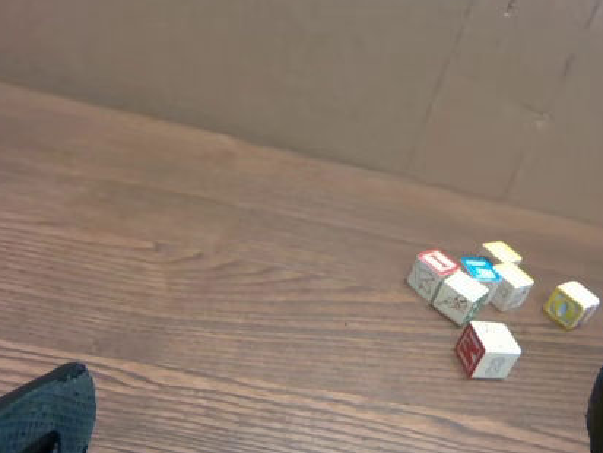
Now find how far the surface at 222,88 is from the surface at 69,37. Report lengths in centimeters.
about 18.4 cm
Now find how far the surface at 425,66 is from the surface at 194,176. Report lengths in centimeters.
about 29.8 cm
Now find how far the surface at 199,168 is from the surface at 155,203. Report lengths in centimeters.
about 9.0 cm
